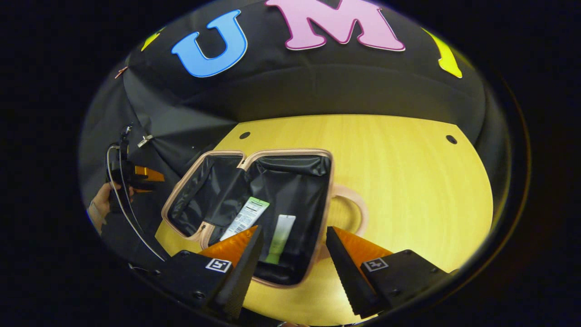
The point at (313,107) closer than 0.9 m to the lens? Answer yes or no.
Yes
Tell me the distance between the white label @ (247,217) and the small pink suitcase @ (213,158). In metres, please.
0.294
Give the depth of the point at (363,136) relative to the camera. In metres, please.
0.426
Give the depth of the white label @ (247,217) relative to the camera. In metres, please.
0.309
Tell me the distance from the camera to the small pink suitcase @ (213,158). In metres, please.
0.472
